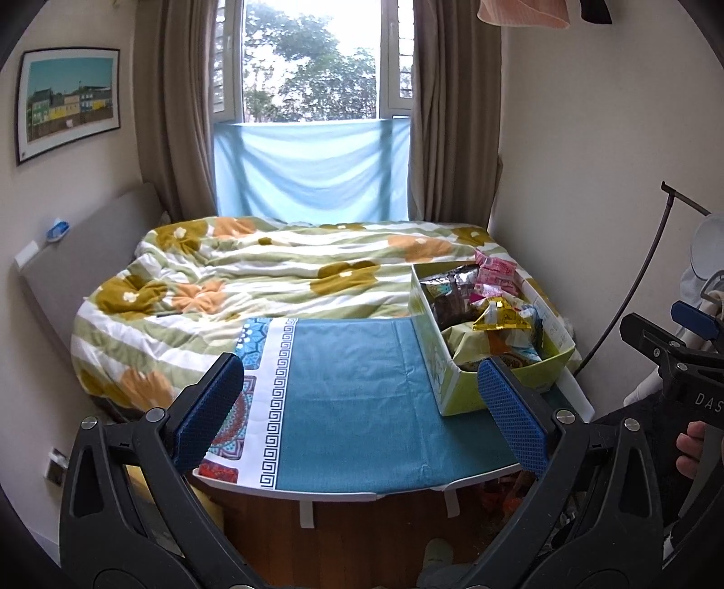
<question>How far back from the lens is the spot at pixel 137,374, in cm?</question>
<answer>About 66.4 cm.</answer>
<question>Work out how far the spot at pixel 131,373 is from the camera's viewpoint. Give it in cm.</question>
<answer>65.9 cm or so.</answer>
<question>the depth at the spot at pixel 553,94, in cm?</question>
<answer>The camera is 77.4 cm from the spot at pixel 553,94.</answer>
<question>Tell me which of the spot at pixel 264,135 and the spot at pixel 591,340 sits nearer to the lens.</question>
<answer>It looks like the spot at pixel 591,340 is nearer.</answer>
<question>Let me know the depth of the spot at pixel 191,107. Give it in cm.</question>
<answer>Maybe 104.8 cm.</answer>
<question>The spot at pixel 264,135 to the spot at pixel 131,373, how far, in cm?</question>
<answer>Straight line: 136.8 cm.</answer>
